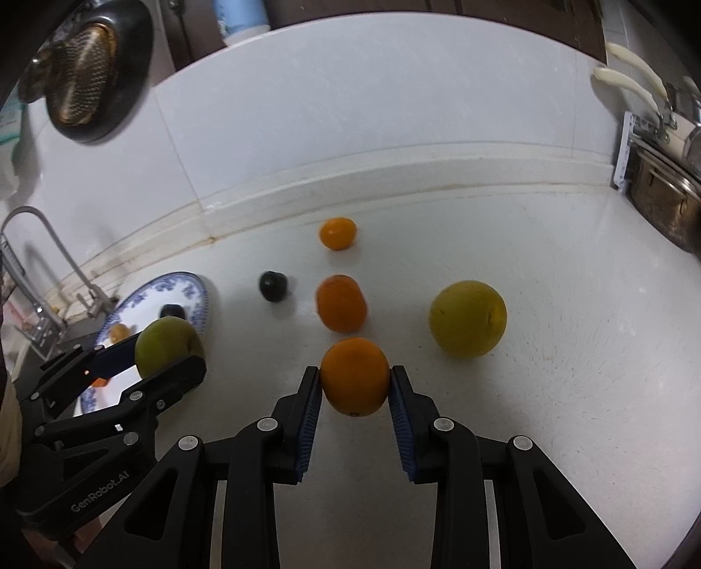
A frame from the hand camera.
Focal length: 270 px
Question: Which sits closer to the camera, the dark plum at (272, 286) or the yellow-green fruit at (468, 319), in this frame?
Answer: the yellow-green fruit

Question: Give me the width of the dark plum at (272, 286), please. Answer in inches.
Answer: 1 inch

